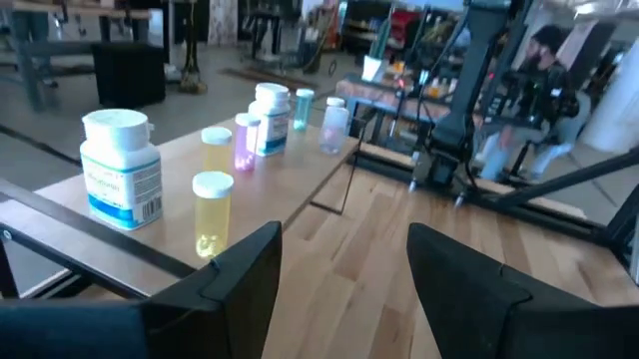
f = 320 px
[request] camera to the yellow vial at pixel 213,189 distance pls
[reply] 205 millimeters
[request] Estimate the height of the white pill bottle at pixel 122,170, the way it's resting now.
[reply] 232 millimeters
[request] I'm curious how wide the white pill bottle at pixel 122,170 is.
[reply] 53 millimeters
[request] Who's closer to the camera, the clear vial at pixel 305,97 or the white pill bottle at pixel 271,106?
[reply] the white pill bottle
